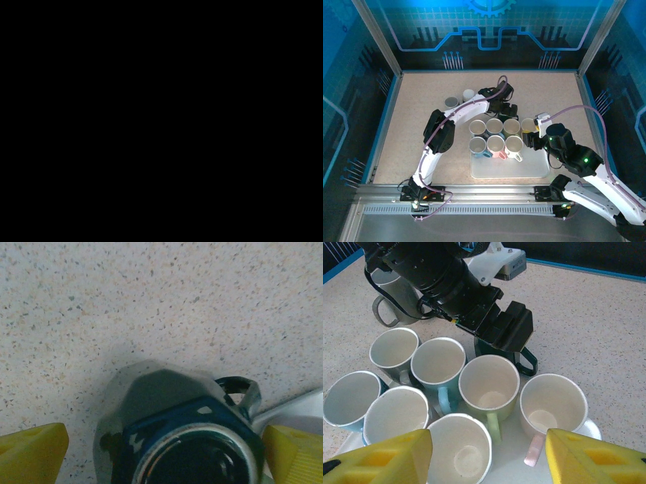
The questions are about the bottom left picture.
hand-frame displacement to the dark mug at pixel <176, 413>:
0.4 centimetres right, 2.7 centimetres up, 1.5 centimetres back
